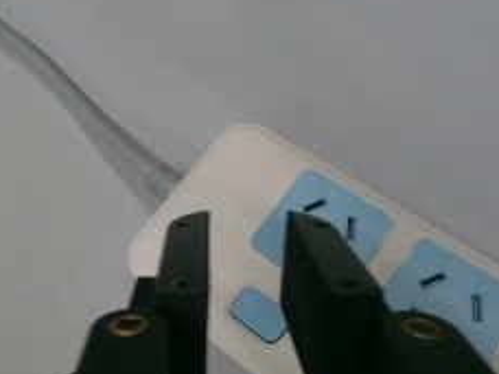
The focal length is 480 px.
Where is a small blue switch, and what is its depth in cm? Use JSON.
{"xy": [259, 313], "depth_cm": 14.7}
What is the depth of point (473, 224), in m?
0.172
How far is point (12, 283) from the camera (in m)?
0.198
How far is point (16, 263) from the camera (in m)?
0.201
